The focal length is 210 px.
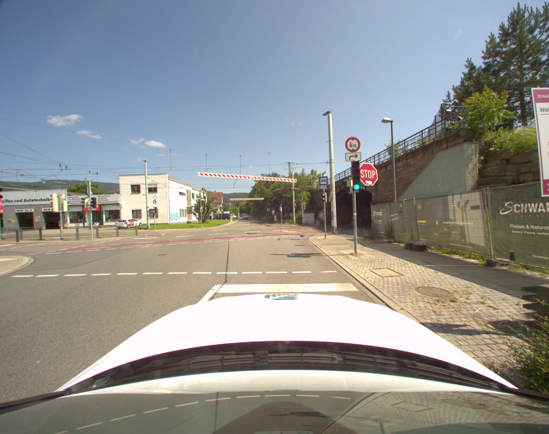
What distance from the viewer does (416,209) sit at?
8124mm

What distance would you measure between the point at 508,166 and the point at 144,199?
42.0 meters

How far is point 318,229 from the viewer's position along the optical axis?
71.9 feet

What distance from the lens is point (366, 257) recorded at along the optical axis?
7117 mm

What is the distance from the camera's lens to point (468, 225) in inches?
232

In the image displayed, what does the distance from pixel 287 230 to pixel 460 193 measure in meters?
15.9

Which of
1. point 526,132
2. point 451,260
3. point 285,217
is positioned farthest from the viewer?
point 285,217

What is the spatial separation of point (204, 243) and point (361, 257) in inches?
353

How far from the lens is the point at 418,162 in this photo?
45.0ft

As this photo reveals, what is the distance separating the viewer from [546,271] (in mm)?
4495

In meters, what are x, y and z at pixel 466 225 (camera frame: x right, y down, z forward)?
(5.46, 0.27, 5.98)

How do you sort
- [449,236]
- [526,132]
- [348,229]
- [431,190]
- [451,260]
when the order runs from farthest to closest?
[348,229], [431,190], [449,236], [451,260], [526,132]

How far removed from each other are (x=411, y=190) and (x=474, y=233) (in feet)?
31.1

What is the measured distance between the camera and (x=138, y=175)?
35.0 metres

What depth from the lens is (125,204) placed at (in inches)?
1379

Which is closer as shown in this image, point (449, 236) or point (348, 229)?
point (449, 236)

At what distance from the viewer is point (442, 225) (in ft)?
22.6

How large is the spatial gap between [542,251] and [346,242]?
710 cm

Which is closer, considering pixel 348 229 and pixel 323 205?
pixel 348 229

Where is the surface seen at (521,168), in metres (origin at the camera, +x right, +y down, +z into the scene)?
(10.62, -2.06, 8.98)

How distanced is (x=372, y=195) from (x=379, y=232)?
351 inches

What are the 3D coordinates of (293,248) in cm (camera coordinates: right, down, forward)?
(77, 159, 1023)

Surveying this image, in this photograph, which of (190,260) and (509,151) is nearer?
(190,260)
